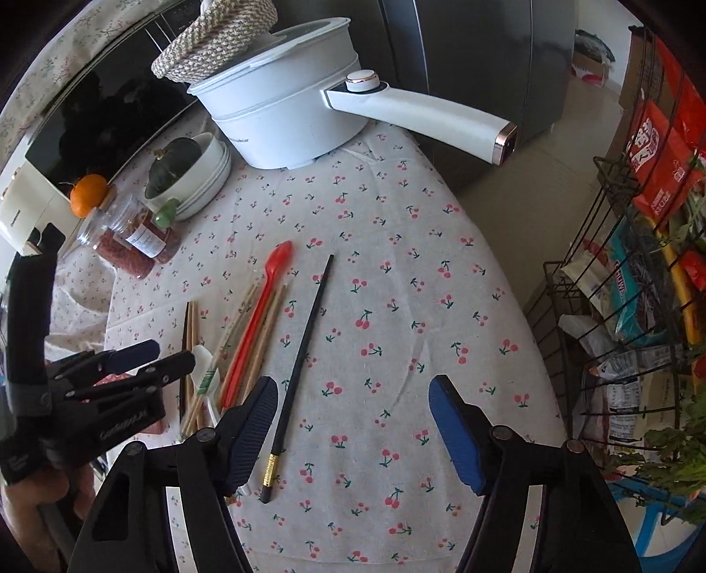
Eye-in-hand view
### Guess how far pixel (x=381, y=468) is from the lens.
0.186 meters

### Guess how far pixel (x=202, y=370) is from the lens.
0.246 meters

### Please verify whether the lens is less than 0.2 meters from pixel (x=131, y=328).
nope

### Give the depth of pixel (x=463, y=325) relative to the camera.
0.211 meters

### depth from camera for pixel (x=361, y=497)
0.180 meters

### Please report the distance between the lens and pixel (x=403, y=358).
0.216 meters

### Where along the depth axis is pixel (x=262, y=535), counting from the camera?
0.179 meters

